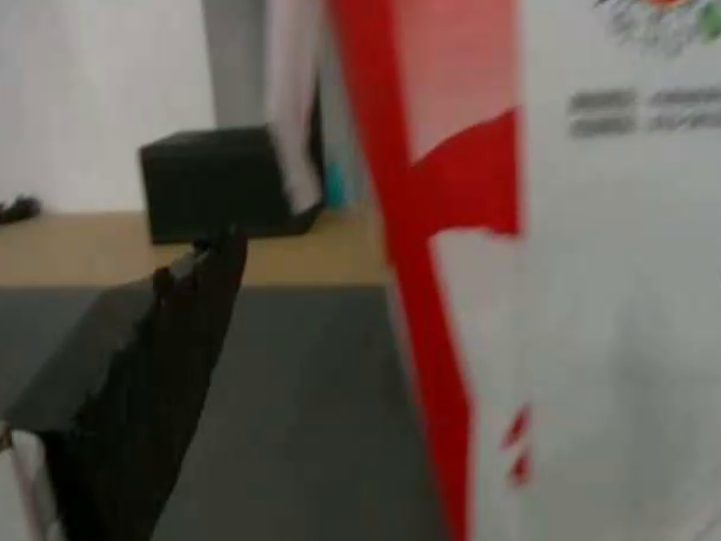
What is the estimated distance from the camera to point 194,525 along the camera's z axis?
13.19 inches

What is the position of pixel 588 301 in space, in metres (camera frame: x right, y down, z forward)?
(0.074, 0.008, 0.177)

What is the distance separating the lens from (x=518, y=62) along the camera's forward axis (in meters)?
0.170

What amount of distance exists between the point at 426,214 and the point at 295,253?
503 millimetres

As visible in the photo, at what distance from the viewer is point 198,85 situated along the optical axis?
878 millimetres

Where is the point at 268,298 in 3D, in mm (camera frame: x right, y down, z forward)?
(-89, 20, 591)

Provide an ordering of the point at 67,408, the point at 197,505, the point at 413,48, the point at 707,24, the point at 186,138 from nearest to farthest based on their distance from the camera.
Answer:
the point at 67,408
the point at 707,24
the point at 413,48
the point at 197,505
the point at 186,138

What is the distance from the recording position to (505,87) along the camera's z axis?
17.3cm

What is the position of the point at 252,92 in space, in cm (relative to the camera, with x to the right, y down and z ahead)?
(-17.7, -22.5, 98.2)

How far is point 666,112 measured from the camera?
0.163 m

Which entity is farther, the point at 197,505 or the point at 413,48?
the point at 197,505

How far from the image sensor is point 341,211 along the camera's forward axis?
82.1 centimetres

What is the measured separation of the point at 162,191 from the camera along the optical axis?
0.749 metres

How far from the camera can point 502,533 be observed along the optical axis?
207 mm

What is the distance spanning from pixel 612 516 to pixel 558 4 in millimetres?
132

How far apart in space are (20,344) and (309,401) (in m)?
0.301

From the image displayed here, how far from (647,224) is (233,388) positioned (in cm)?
35.1

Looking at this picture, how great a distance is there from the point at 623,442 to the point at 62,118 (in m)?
0.971

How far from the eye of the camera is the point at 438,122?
19.3 centimetres

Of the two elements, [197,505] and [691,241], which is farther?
[197,505]

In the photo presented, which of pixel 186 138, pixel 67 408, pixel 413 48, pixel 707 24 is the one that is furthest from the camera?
pixel 186 138

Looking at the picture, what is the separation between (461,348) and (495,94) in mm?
69
